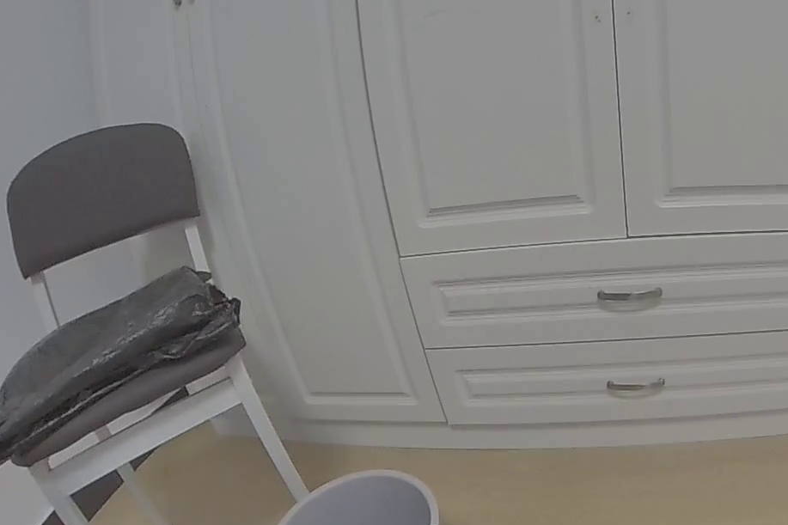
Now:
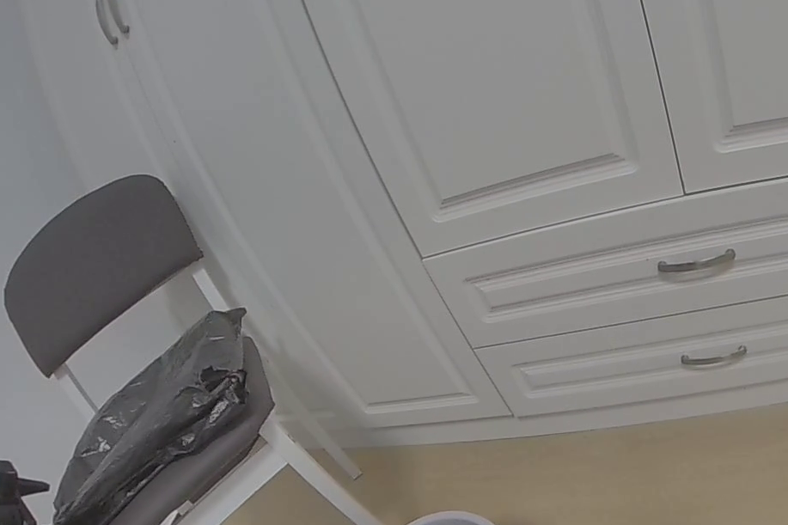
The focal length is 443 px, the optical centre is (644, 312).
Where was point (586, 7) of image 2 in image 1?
[576, 79]
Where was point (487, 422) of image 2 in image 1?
[421, 427]
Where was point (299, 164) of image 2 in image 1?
[314, 153]
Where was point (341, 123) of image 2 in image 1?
[362, 127]
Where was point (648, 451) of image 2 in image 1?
[567, 470]
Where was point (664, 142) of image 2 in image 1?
[617, 192]
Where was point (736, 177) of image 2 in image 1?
[669, 228]
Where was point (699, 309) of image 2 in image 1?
[628, 339]
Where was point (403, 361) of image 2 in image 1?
[356, 352]
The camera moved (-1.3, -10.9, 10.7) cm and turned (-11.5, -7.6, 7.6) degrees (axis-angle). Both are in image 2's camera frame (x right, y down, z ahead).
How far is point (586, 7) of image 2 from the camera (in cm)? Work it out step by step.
In image 1: (576, 79)
Lens distortion: too large to triangulate
Depth by eye ≈ 42.7 cm
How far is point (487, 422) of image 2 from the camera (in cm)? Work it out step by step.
In image 1: (421, 427)
Lens distortion: too large to triangulate
Depth by eye ≈ 86.4 cm
